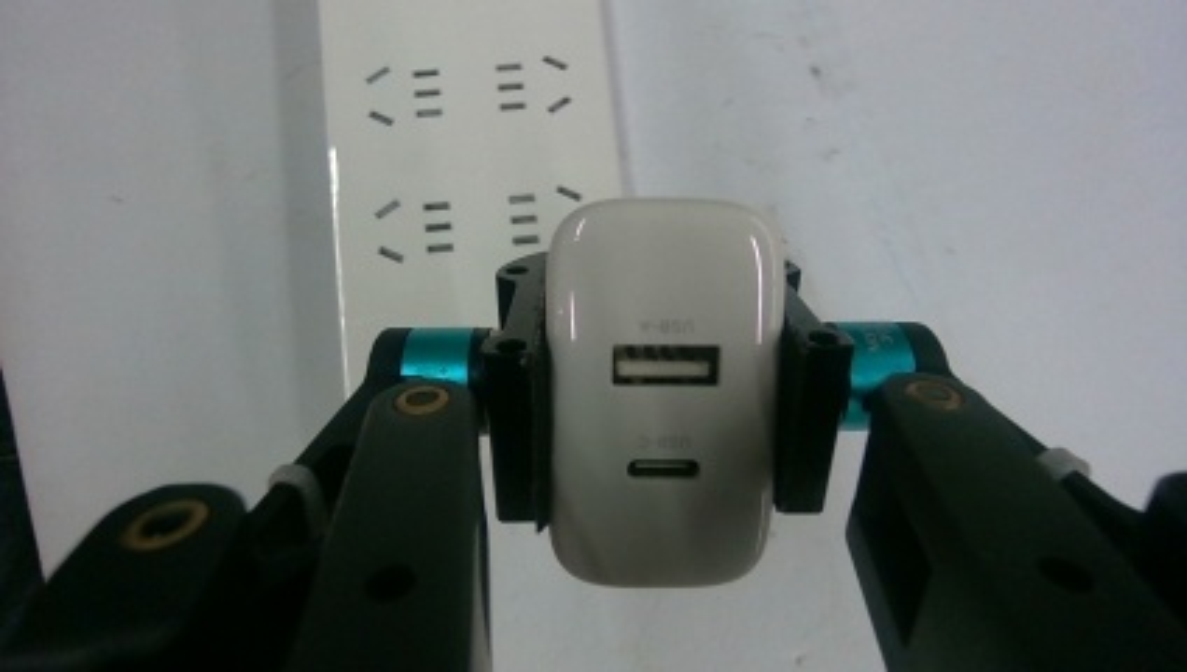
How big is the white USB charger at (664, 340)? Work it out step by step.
Actual span ~ 6.0 cm
Edge pixels: (664, 200), (664, 583)
Apparent span = 583 - 200 = 383 px
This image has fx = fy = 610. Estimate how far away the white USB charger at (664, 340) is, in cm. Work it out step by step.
Distance = focal length * actual span / apparent span = 610 * 6.0 / 383 = 9.6 cm
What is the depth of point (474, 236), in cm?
17.7
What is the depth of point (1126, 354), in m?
0.218
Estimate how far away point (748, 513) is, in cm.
9.5
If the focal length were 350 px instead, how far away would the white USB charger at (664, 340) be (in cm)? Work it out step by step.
Distance = focal length * actual span / apparent span = 350 * 6.0 / 383 = 5.5 cm
